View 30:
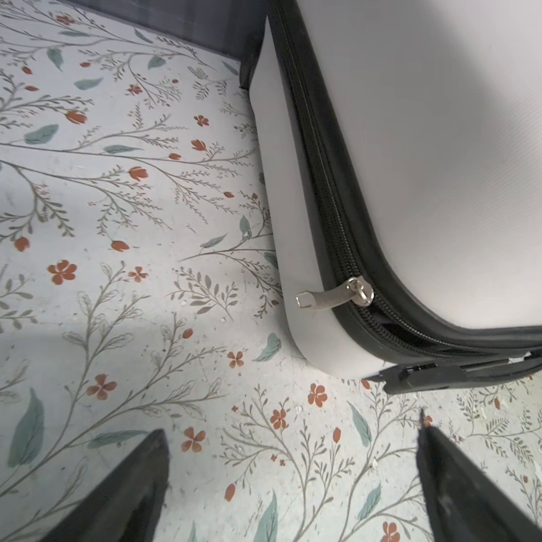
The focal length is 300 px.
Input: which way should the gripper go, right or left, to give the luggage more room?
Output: Left
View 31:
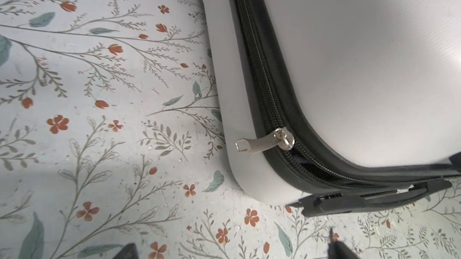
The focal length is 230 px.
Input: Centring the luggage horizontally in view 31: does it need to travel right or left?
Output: Left
